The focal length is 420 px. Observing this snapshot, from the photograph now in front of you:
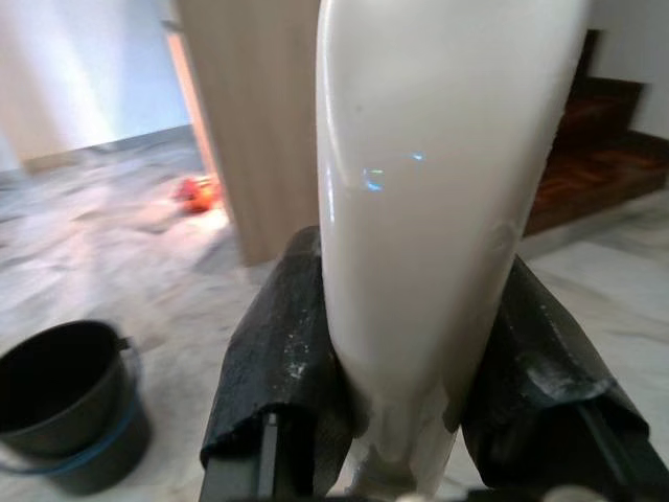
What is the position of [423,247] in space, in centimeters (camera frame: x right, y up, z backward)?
(1.4, 0.0, -6.7)

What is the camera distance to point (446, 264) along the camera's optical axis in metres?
0.067

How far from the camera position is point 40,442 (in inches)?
31.31

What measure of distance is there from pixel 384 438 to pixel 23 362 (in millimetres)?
1099

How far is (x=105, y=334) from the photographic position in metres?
0.918

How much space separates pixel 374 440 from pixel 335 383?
0.049 ft

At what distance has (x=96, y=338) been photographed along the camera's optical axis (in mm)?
938

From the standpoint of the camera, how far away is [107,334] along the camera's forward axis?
0.912m

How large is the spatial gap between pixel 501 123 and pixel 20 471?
1064 mm

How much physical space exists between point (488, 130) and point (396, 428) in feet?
0.149

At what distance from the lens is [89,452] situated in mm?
825

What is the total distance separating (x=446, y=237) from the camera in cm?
6.6

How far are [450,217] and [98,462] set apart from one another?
1014 millimetres

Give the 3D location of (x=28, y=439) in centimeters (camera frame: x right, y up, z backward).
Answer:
(-56.8, -35.8, -78.8)

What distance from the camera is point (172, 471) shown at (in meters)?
0.897

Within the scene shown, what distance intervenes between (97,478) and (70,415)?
0.166 meters

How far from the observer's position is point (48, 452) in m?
0.805

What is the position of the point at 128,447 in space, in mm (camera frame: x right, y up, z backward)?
(-430, -417, -880)
